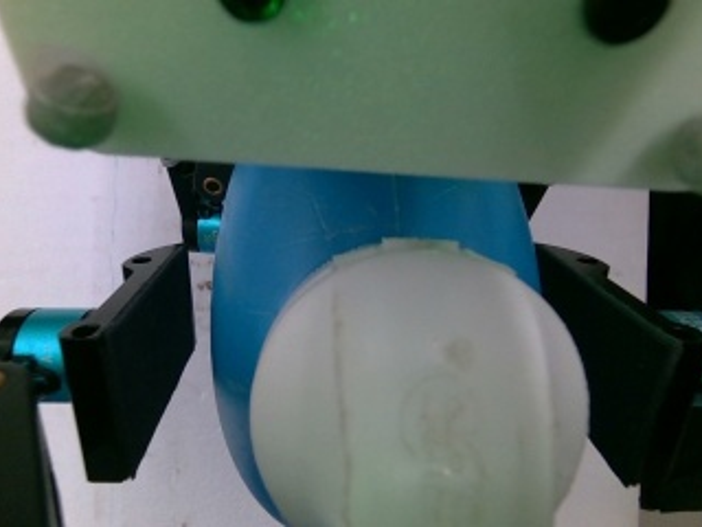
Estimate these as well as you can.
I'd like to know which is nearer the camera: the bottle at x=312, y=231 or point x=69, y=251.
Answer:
bottle at x=312, y=231
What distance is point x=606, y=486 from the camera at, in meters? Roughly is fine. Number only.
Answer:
0.28
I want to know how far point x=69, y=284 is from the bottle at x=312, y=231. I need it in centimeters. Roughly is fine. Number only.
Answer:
24
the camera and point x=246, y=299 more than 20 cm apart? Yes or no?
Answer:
No
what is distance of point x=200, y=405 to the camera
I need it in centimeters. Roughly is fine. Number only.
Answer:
26
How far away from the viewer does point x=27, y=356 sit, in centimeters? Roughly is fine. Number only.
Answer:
7
